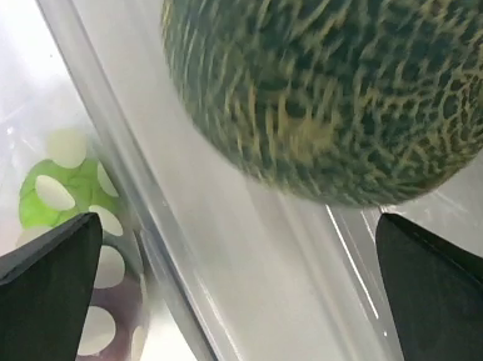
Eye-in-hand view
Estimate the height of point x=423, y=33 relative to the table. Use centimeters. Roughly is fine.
approx. 11 centimetres
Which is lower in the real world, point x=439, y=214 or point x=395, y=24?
point x=439, y=214
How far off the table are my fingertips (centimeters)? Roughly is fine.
approx. 12 centimetres
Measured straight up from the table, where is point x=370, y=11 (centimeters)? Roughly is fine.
approx. 11 centimetres
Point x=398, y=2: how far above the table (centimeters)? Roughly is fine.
approx. 11 centimetres
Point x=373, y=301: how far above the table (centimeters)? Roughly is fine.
approx. 0 centimetres
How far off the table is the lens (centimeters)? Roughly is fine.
approx. 22 centimetres
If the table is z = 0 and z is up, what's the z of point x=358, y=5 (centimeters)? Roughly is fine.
approx. 11 centimetres
